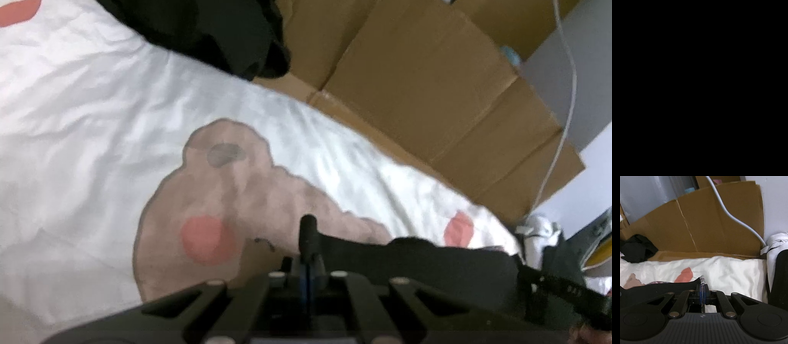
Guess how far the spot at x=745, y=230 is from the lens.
It's 22.3cm away.
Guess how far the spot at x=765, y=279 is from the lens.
It's 18.1cm away.
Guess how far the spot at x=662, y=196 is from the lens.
It's 32.7cm away.
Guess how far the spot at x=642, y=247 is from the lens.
It's 44.9cm away.
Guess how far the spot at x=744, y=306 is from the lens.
It's 6.2cm away.
